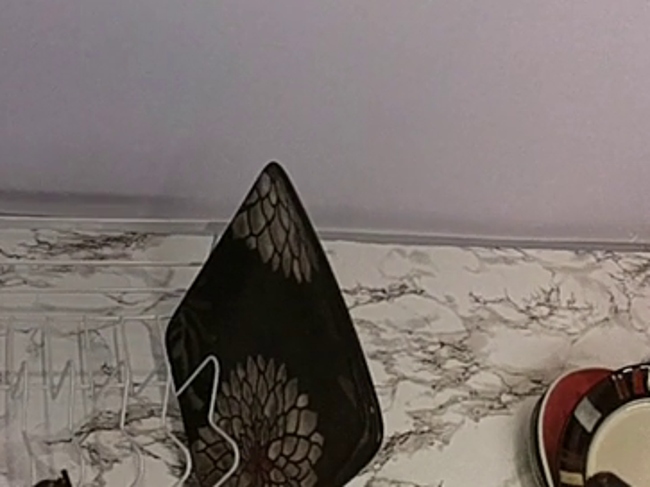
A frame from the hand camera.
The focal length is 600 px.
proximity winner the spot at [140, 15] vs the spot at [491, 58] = the spot at [140, 15]
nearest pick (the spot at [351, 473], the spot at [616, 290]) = the spot at [351, 473]
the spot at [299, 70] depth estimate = 0.501 metres
